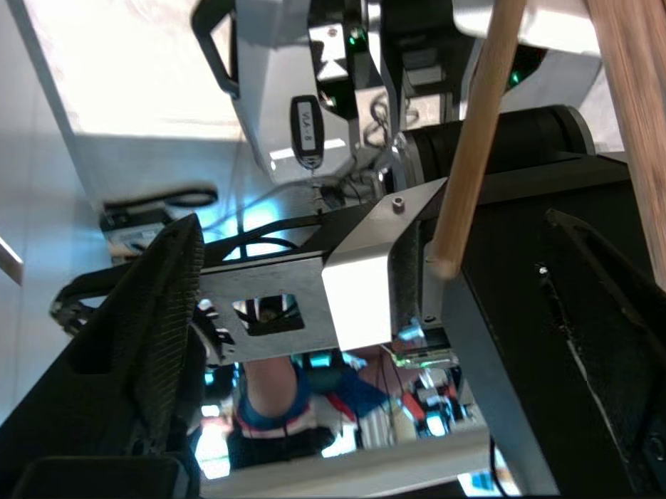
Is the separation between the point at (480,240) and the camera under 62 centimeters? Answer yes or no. Yes
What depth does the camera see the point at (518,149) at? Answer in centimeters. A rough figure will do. That's 40 centimeters.
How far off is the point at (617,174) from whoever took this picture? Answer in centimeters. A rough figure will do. 34 centimeters, roughly.
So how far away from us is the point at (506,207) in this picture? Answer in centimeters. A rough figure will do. It's roughly 34 centimeters from the lens.
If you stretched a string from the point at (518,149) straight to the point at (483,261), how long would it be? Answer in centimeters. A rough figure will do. 13 centimeters
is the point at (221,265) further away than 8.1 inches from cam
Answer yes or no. Yes
